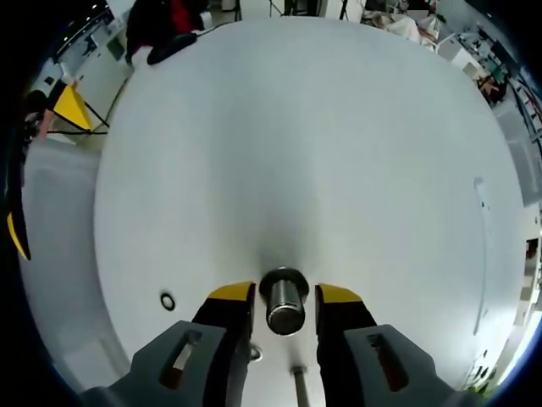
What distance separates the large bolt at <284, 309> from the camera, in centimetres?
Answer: 7.4 centimetres or so.
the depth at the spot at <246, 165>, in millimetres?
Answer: 155 millimetres, roughly.
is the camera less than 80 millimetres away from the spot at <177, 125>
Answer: nope
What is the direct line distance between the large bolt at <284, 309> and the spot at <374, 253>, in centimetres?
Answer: It comes to 10.5 centimetres.
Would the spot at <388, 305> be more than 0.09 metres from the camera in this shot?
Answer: yep
